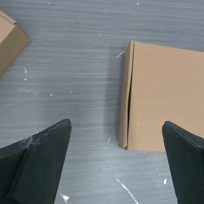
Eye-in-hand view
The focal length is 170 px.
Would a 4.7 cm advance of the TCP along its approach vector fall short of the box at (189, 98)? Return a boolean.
True
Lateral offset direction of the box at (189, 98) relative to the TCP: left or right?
right
